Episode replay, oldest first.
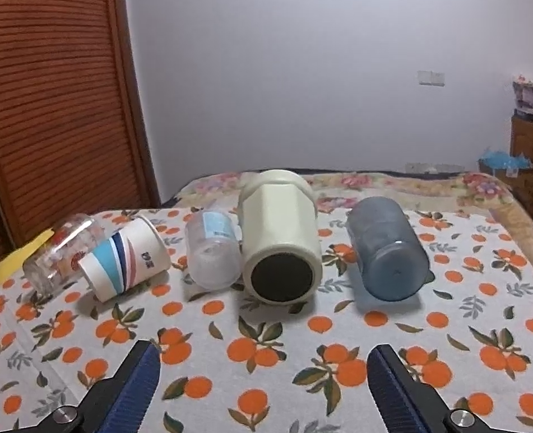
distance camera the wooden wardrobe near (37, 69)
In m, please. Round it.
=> The wooden wardrobe near (37, 69) has a depth from the camera of 0.83 metres.
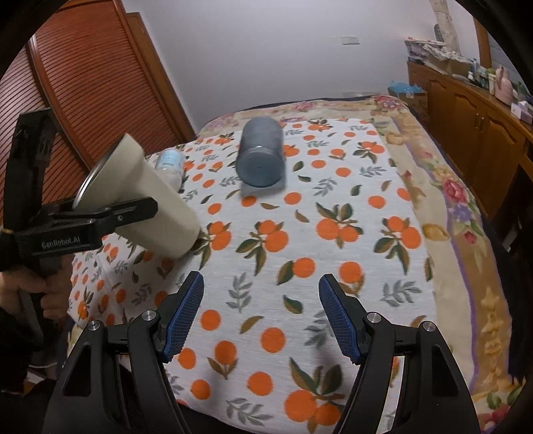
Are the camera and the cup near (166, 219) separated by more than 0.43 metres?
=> no
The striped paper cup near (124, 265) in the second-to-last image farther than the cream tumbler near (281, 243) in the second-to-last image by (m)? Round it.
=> Depth-wise, the striped paper cup near (124, 265) in the second-to-last image exceeds the cream tumbler near (281, 243) in the second-to-last image by 0.04 metres.
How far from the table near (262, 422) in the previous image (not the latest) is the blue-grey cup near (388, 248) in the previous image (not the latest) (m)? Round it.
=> Measured point to point, the blue-grey cup near (388, 248) in the previous image (not the latest) and the table near (262, 422) in the previous image (not the latest) are 0.17 metres apart.
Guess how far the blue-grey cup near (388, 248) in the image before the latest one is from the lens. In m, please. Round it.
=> The camera is separated from the blue-grey cup near (388, 248) in the image before the latest one by 0.28 metres.
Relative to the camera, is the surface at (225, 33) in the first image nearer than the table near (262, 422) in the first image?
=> no
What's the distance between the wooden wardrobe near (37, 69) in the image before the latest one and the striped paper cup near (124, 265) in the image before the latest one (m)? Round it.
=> distance from the wooden wardrobe near (37, 69) in the image before the latest one to the striped paper cup near (124, 265) in the image before the latest one is roughly 0.91 metres
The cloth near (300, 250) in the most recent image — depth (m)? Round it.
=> Relative to the camera, the cloth near (300, 250) in the most recent image sits at a depth of 0.19 metres.
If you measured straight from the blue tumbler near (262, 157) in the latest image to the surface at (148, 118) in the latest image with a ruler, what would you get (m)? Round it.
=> The distance of the blue tumbler near (262, 157) in the latest image from the surface at (148, 118) in the latest image is about 1.22 metres.
